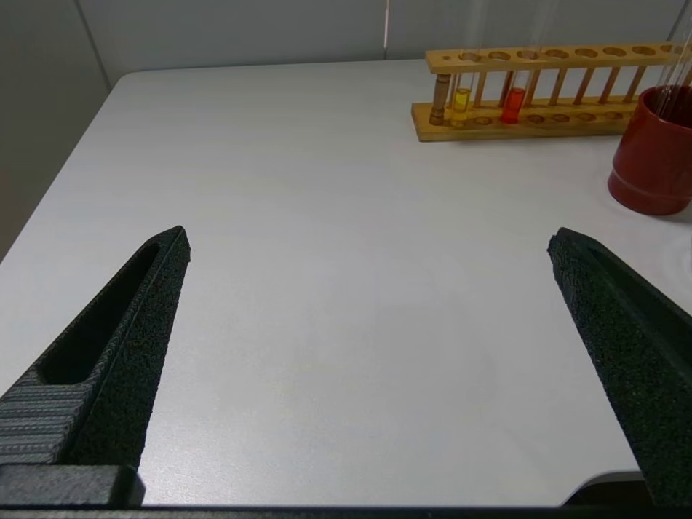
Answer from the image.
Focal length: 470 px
Operator: How much farther than the point at [659, 279] is the point at [351, 76] from the camera in mm? Answer in JSON.
Robot: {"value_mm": 236}
Operator: How much farther than the point at [322, 360] is the point at [110, 49] from the camera in mm? Answer in JSON.
Robot: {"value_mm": 313}
Operator: Can you tell me whether the point at [594, 143] or the point at [409, 283] is closer to the camera? Answer in JSON.
Robot: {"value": "point at [409, 283]"}
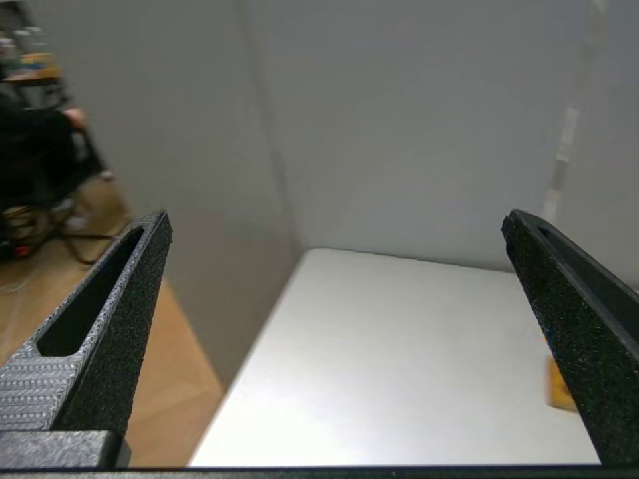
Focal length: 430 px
Operator: How much farther than the point at [266, 408] is the point at [146, 419] from the camera in mm? Answer in JSON.
Robot: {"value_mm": 899}
Operator: How much farther than the point at [582, 454] is the point at [417, 256] from the camera in mm? Answer in JSON.
Robot: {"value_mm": 268}
Operator: Can you tell me whether the point at [320, 61] or the point at [337, 302] is closer to the camera? Answer in JSON.
Robot: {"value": "point at [320, 61]"}
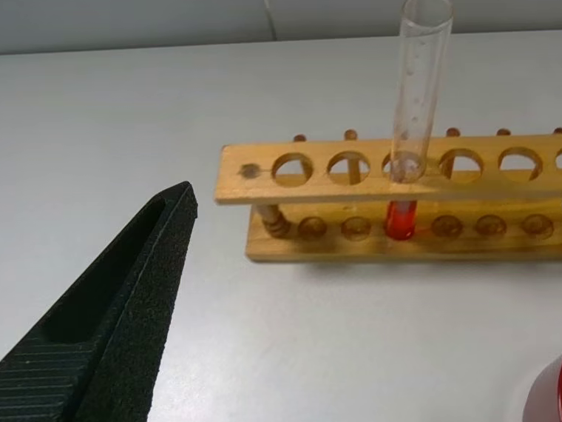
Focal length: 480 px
Operator: Can you tell me whether the point at [472, 209] or the point at [109, 229] is closer to the camera? Answer in JSON.
Robot: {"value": "point at [472, 209]"}
